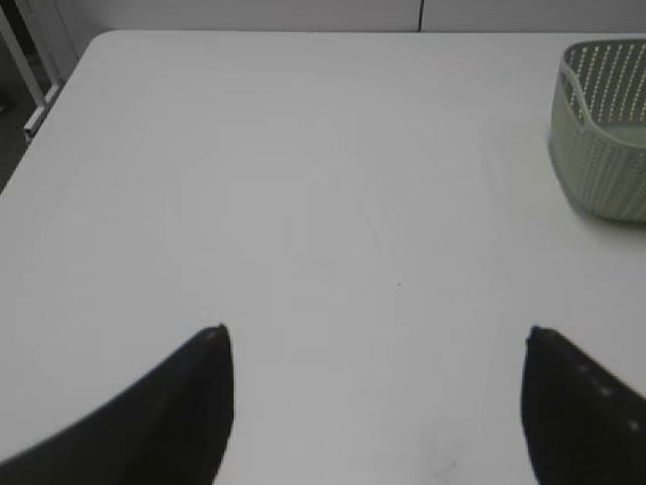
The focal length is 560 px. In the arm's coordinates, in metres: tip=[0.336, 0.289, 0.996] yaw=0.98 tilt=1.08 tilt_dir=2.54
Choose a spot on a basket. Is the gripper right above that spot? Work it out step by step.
Basket: pixel (628, 171)
Going straight down, the gripper lands: below the picture
Gap right in the picture: about 0.192 m
Gap up in the picture: about 0.245 m
Picture right, in the arm's axes = (cos(yaw), sin(yaw)) = (cos(0.98), sin(0.98)) = (0.557, 0.830)
Picture up, in the arm's axes = (-sin(yaw), cos(yaw)) = (-0.830, 0.557)
Move = gap right * picture right + gap up * picture up = 0.192 * (0.557, 0.830) + 0.245 * (-0.830, 0.557) = (-0.096, 0.296) m
New position = tip + move = (0.336, 0.289) + (-0.096, 0.296) = (0.240, 0.585) m
Length of the move = sqrt((-0.096)^2 + 0.296^2) = 0.311 m
Lined up (within 0.02 m)? 0.311 >= 0.02, so no
